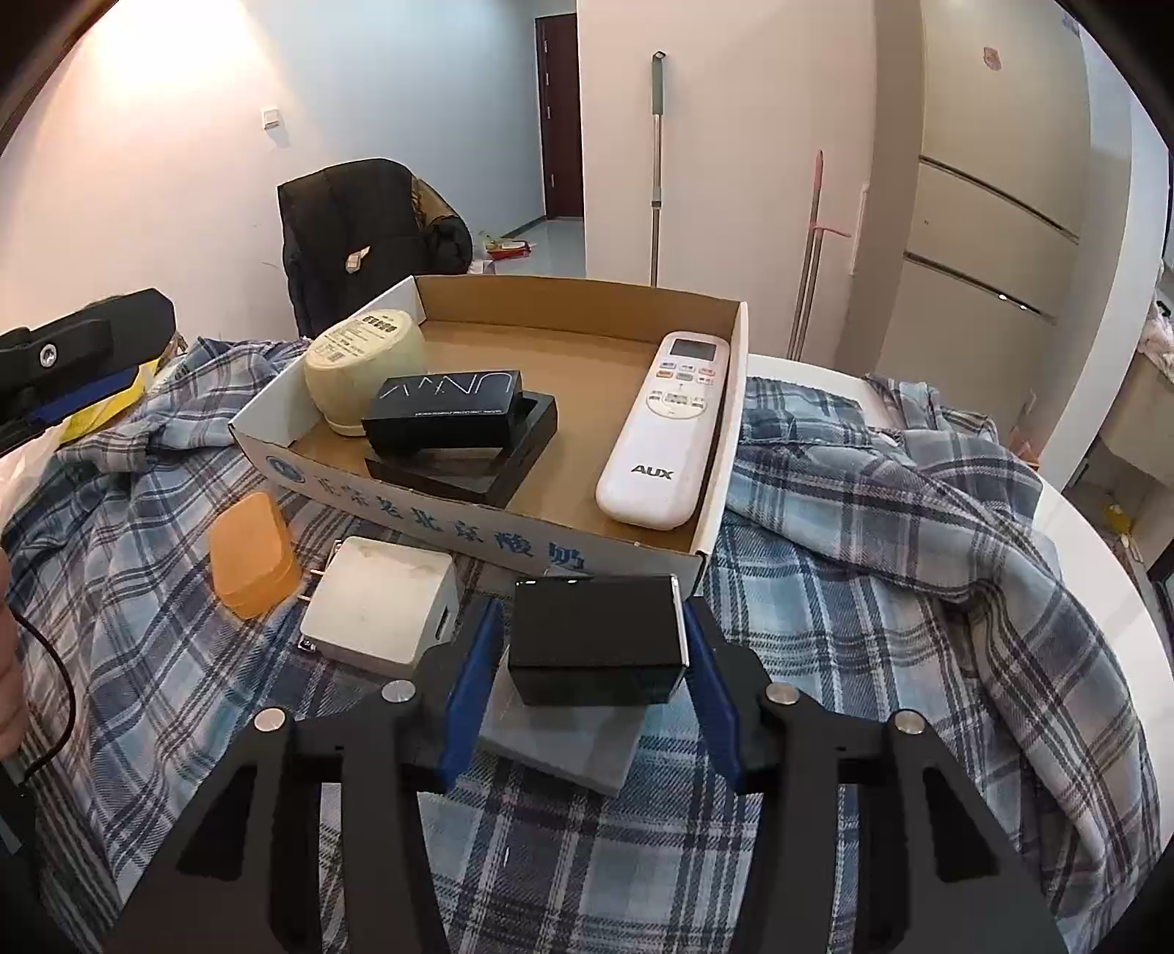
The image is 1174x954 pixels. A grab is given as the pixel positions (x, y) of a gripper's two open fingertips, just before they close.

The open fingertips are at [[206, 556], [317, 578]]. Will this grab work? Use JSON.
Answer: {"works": true}

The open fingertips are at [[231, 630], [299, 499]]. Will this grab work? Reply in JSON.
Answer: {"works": false, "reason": "blocked"}

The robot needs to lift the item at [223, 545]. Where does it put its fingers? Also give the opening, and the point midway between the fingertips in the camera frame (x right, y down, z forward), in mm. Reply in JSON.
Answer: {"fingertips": [[204, 567], [322, 561]], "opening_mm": 79, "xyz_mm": [-150, 34, 164]}

